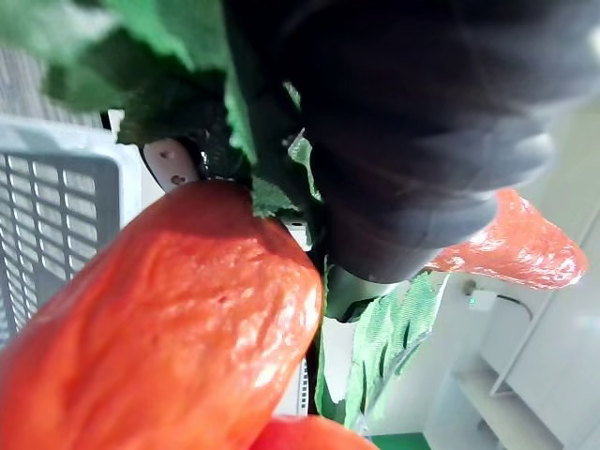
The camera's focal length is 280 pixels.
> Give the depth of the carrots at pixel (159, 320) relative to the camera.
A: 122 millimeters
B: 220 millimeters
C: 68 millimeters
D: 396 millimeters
C
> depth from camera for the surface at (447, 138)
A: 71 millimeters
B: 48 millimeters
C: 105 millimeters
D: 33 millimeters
B
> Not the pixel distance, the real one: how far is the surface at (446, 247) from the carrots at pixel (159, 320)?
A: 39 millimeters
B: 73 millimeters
B
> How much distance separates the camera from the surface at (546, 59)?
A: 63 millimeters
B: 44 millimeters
B
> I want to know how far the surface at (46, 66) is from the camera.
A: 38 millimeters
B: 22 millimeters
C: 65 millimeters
C
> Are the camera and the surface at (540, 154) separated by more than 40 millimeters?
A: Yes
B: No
A
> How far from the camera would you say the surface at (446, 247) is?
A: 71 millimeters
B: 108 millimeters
A
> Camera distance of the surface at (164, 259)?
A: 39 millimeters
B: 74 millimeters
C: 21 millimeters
B
